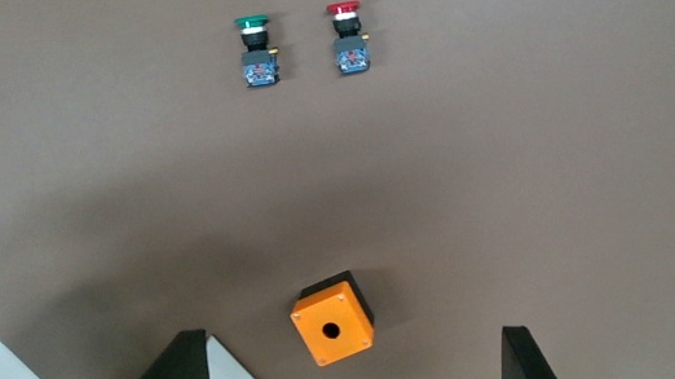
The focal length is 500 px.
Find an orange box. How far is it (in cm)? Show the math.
Position in the image: (332, 318)
Endpoints: (317, 289), (351, 355)
Size in pixels = √((351 − 317)² + (355 − 289)²) = 74 px
Real size ≈ 8.7 cm
Depth = focal length × real size / size in pixels = 500 × 8.7 / 74 = 58.8 cm
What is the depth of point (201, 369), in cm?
14.4
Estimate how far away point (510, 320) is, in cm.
65.4
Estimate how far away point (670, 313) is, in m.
0.642
